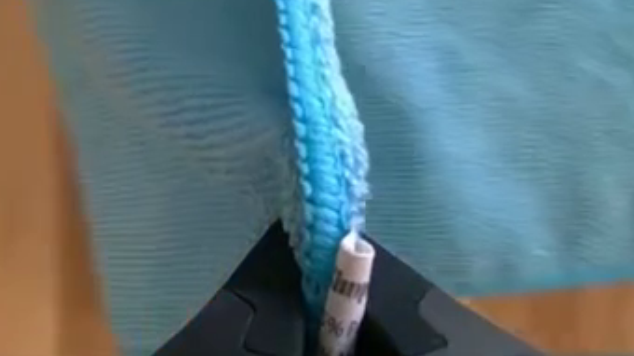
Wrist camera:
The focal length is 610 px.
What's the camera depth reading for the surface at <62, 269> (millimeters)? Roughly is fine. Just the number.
184
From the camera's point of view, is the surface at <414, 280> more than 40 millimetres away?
yes
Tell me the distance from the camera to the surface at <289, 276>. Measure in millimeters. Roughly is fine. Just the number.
79
